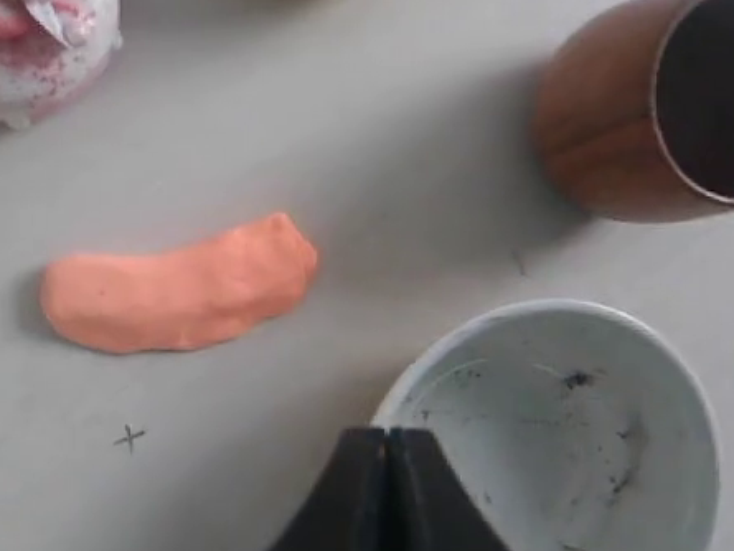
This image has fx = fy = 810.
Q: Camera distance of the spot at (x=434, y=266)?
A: About 29.5 cm
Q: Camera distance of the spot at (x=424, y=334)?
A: About 29.6 cm
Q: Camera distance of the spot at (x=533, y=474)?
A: About 30.2 cm
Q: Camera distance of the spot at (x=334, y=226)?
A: About 28.4 cm
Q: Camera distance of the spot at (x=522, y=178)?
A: About 30.1 cm
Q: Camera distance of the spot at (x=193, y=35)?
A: About 26.9 cm
